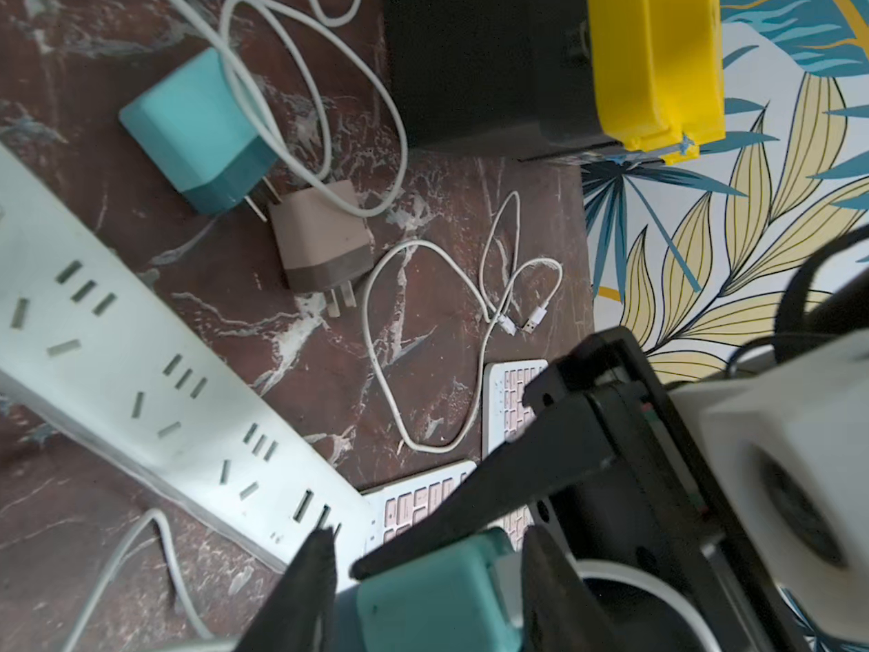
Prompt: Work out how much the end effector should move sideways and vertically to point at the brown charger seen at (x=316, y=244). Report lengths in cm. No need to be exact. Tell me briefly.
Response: That's 5cm left and 1cm up.

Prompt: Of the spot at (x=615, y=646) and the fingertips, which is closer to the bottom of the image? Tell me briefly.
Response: The spot at (x=615, y=646) is closer to the bottom edge than the fingertips.

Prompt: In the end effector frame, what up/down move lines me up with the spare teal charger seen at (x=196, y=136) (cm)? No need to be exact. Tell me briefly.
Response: 6cm up.

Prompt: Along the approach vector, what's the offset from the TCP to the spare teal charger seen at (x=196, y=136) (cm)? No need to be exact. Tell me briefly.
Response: 11cm.

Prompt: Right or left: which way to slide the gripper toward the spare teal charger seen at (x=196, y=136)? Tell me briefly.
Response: Looks like left.

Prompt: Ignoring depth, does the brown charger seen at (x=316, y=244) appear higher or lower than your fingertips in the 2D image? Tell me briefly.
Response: The brown charger seen at (x=316, y=244) is higher in the 2D image.

